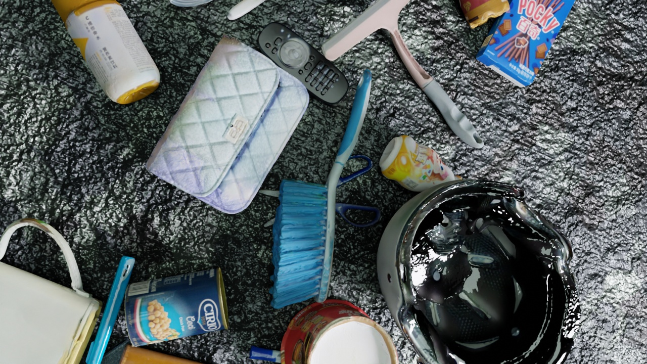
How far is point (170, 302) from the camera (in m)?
0.525
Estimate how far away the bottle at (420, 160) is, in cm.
62.3
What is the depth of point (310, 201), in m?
0.566
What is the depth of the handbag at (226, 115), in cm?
57.2
